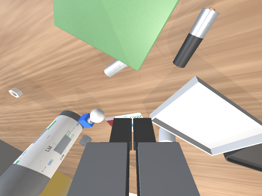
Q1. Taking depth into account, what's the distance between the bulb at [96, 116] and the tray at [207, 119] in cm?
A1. 18.6 centimeters

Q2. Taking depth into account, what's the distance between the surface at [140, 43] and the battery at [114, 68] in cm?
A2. 7.9 centimeters

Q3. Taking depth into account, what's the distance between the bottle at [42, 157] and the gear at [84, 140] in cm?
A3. 12.7 centimeters

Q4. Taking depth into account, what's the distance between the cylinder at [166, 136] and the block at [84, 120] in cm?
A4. 16.2 centimeters

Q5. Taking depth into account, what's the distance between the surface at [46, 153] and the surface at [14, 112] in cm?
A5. 25.3 centimeters

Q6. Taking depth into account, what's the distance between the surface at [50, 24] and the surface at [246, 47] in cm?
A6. 21.8 centimeters

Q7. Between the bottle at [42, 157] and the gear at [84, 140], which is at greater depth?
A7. the gear

